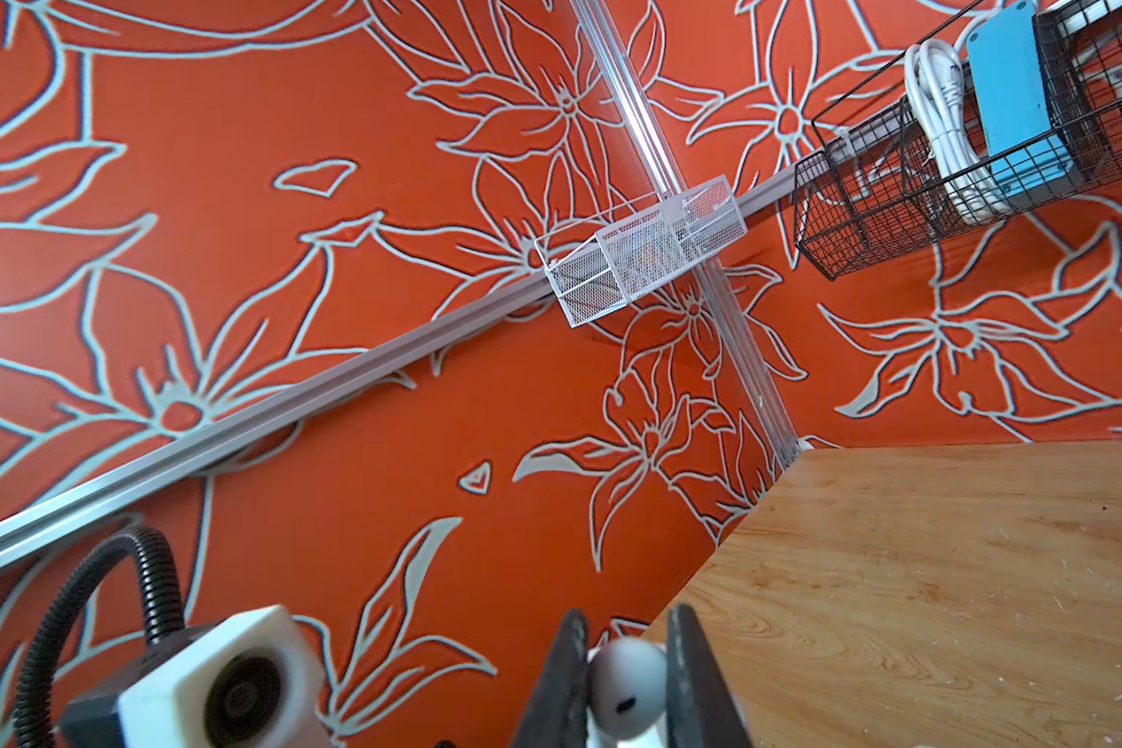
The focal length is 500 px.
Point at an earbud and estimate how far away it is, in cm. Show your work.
Pixel: (628, 663)
Opposite edges: (627, 637), (627, 739)
Apparent size = 739 - 637 = 102 px
Real size: about 1.5 cm
Distance from the camera = focal length * real size / apparent size = 500 * 1.5 / 102 = 7.4 cm
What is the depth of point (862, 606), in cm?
48.6
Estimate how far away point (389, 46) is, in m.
0.628
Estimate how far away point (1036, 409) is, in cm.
58.9
